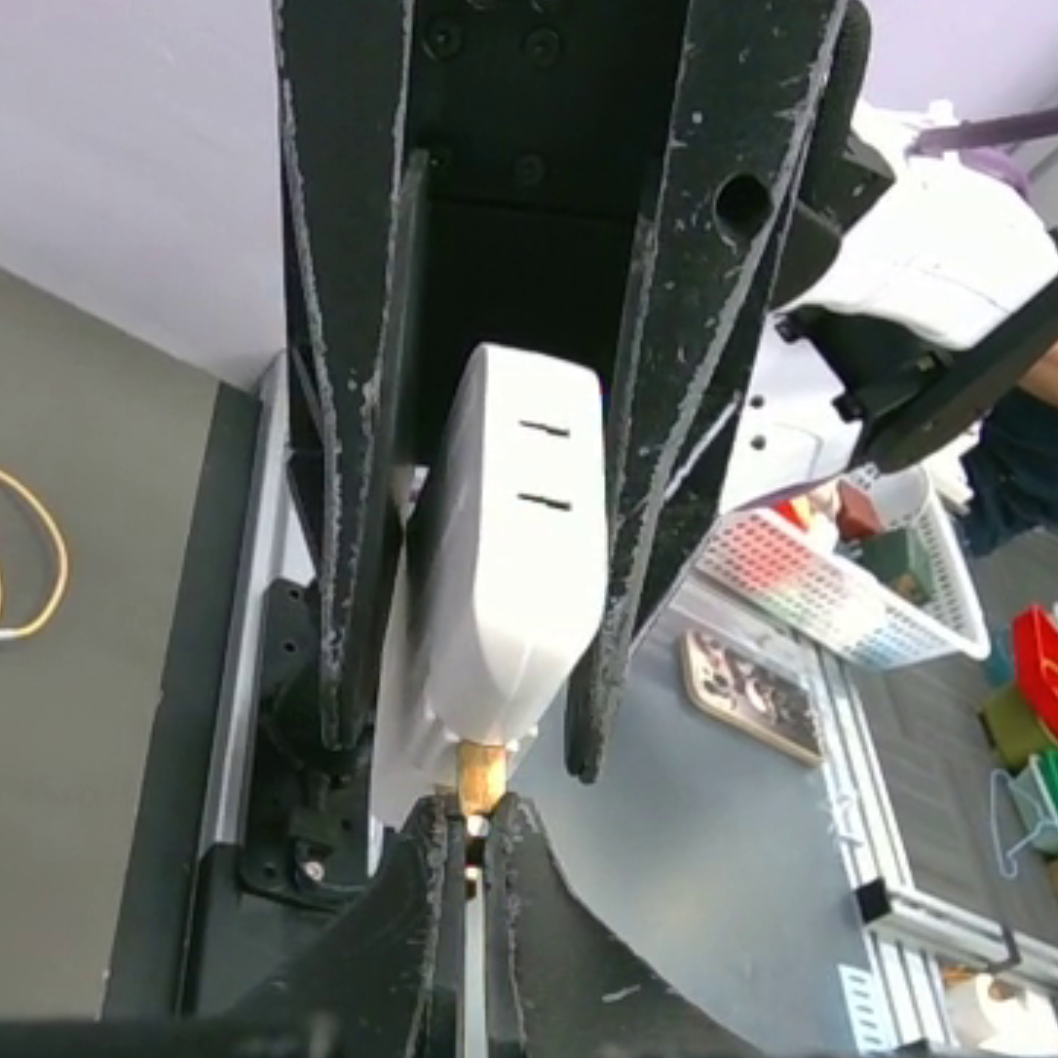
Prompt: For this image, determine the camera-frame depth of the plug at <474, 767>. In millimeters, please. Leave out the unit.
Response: 148

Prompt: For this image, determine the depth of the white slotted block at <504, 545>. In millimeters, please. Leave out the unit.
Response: 138

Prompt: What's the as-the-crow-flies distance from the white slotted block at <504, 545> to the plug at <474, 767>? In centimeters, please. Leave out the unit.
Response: 2.9

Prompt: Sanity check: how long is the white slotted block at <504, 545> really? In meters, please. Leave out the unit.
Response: 0.053

